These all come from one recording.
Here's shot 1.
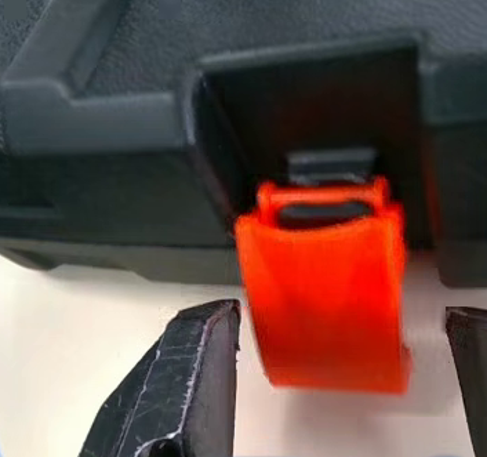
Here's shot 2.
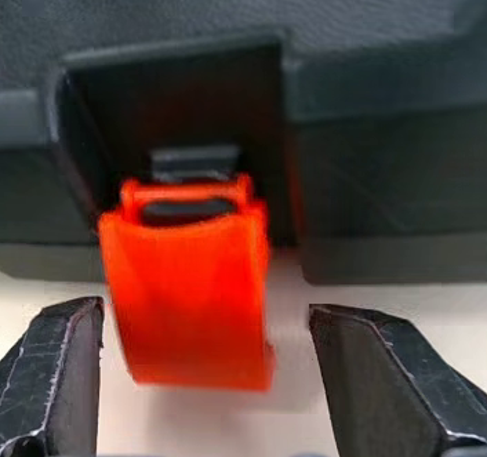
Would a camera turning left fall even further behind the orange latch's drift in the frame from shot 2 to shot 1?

yes

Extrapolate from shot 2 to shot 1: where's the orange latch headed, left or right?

right

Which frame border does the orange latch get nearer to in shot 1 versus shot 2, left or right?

right

